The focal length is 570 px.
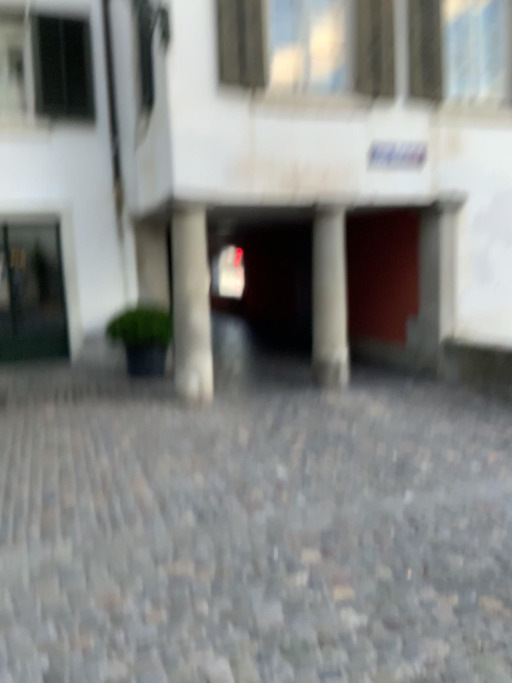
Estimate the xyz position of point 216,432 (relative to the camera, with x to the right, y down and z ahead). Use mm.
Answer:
(-313, 792, 4625)

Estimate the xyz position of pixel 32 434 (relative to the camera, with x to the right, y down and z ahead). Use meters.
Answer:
(-1.74, 0.79, 4.47)

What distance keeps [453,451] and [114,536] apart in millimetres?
2568

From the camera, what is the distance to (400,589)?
2447 millimetres

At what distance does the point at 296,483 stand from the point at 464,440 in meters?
1.65

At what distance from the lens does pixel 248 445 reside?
4.32 meters

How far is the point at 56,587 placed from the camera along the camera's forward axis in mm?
2436

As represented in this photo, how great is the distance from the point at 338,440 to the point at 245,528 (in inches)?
65.8

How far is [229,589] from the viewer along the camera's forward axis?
7.98 ft

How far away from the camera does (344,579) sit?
2523 millimetres

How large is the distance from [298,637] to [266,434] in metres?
2.47

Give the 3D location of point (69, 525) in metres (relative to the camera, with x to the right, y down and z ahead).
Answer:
(-0.98, 1.01, 3.02)

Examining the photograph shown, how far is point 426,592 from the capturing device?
95.7 inches

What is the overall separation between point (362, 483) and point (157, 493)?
1.28 metres

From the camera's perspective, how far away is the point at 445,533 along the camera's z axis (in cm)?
295

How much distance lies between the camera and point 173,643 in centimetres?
210

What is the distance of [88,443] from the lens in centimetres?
430
